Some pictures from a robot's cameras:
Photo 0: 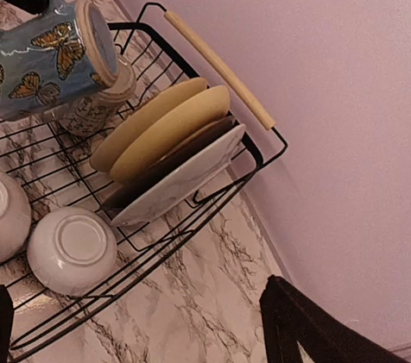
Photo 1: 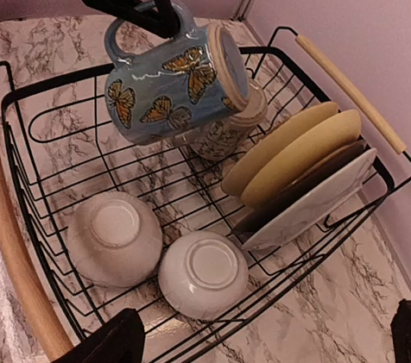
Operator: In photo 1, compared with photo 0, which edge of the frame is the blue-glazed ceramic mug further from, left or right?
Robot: Left
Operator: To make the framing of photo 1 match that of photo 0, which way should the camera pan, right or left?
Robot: Right
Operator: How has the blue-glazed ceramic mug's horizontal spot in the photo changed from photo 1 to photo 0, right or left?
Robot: Left
